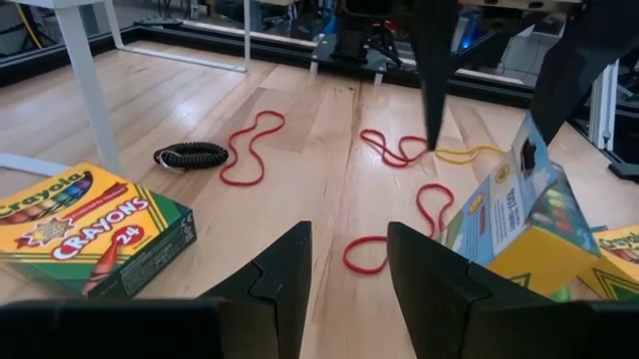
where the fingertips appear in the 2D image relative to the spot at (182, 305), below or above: above
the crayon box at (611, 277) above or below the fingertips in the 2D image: below
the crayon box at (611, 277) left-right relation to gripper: right
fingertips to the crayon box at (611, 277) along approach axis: 8.5 centimeters
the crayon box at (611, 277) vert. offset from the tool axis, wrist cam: 7.9 centimeters down
